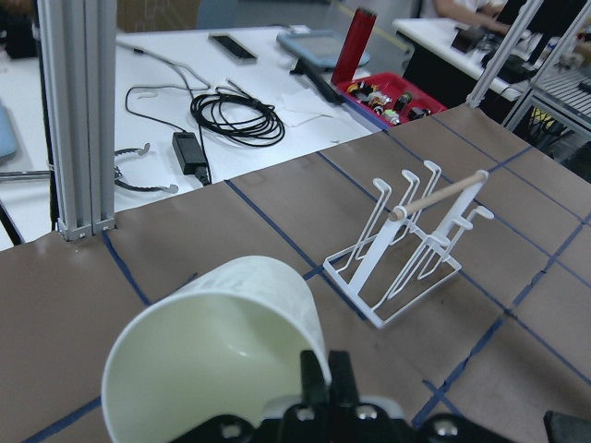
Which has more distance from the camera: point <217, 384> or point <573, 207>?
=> point <573, 207>
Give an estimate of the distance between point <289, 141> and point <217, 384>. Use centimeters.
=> 87.8
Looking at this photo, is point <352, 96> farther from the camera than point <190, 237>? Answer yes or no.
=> Yes.
